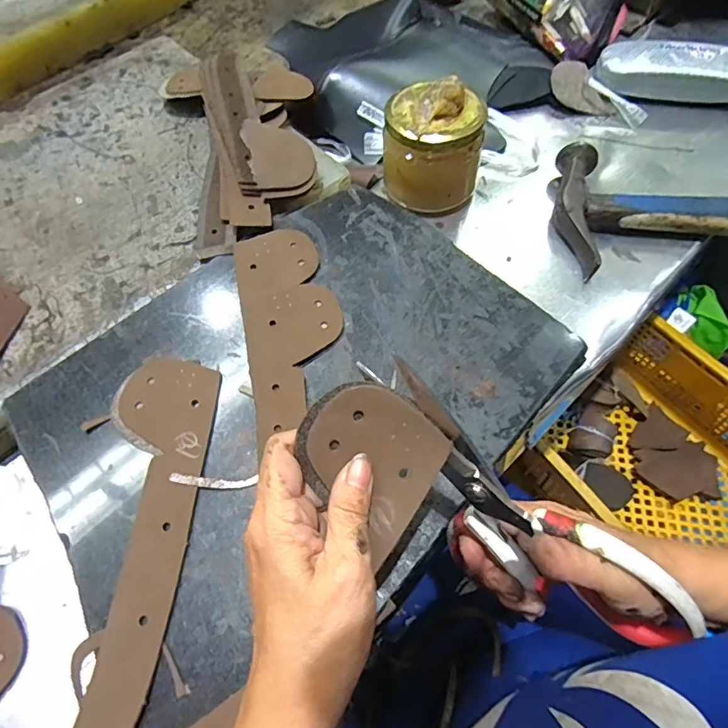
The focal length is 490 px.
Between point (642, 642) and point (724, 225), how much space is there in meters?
0.342

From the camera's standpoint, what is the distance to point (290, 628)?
7.66 inches

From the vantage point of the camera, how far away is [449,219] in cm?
44.9

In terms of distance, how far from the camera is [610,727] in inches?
7.95

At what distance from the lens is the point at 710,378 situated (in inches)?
34.24

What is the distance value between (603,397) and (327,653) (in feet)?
3.068

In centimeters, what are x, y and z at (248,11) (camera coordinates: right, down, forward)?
(-15.1, -46.1, 64.1)

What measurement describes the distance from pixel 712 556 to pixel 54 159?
57.6 centimetres

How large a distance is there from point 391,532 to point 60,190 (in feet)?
1.355

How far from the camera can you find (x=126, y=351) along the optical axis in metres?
0.343

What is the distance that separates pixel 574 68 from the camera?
520 millimetres

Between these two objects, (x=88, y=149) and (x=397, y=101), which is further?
(x=88, y=149)

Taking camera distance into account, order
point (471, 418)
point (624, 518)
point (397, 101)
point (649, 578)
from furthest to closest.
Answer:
point (624, 518) → point (397, 101) → point (471, 418) → point (649, 578)

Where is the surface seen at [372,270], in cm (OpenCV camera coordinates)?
(0.6, -7.1, 37.5)

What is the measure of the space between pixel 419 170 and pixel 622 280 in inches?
7.61

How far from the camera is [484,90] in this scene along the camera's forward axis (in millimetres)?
515

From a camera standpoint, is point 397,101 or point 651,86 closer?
point 397,101

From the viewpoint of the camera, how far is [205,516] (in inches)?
11.60

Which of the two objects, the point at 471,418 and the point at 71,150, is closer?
the point at 471,418

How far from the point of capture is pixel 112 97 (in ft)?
1.595

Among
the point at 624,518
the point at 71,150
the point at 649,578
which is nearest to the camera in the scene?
the point at 649,578

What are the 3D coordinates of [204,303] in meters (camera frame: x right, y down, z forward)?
(-0.117, -0.045, 0.361)

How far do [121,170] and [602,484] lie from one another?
90.9cm
